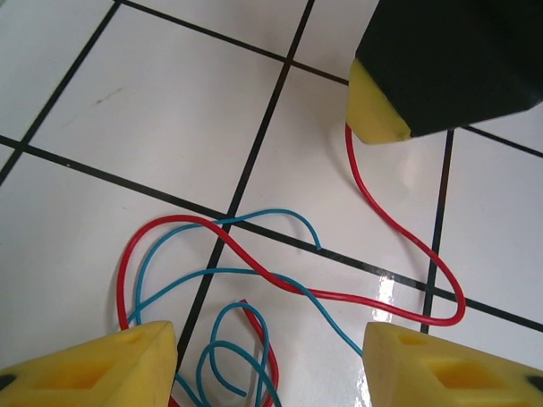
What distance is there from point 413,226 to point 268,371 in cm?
9.8

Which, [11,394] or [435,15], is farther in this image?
[435,15]

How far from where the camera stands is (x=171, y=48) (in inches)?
7.47

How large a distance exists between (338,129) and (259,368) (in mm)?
124

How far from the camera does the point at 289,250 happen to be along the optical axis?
6.38 inches

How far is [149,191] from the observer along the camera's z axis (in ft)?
0.527

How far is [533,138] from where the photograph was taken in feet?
0.689

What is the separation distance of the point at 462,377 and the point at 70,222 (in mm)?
151

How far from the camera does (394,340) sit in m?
0.079

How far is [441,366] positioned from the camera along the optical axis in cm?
7.1

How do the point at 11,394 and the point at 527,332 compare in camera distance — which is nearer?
the point at 11,394

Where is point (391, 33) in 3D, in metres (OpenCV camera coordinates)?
(0.031, -0.043, 0.091)

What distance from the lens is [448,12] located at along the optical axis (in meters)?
0.080

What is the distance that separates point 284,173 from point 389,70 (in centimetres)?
8.5

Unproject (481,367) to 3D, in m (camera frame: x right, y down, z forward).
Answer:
(0.041, 0.032, 0.069)

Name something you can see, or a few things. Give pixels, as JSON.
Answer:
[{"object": "red cable", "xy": [410, 237]}, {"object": "blue cable", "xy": [284, 212]}]

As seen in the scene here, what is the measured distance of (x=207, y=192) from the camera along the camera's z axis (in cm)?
16.5

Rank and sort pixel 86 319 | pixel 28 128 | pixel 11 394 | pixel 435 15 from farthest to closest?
1. pixel 28 128
2. pixel 86 319
3. pixel 435 15
4. pixel 11 394
